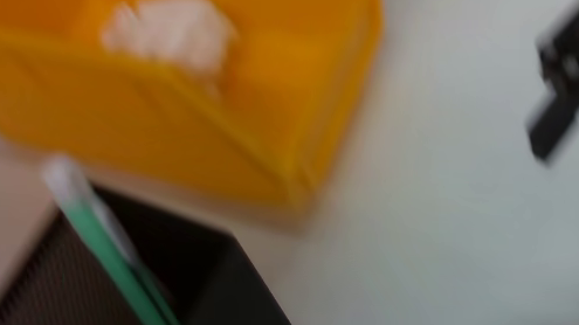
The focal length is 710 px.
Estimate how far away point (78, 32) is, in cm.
45.7
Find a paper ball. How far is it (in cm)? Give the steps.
Location: (171, 34)
Opposite edges: (116, 9), (229, 45)
Apparent span = √((229 − 116)² + (45 − 9)²) = 119 px
Actual span ≈ 6.2 cm
Distance = focal length × actual span ÷ apparent span = 710 × 6.2 ÷ 119 = 37.0 cm
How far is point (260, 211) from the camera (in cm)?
38.2
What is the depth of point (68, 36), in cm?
45.3
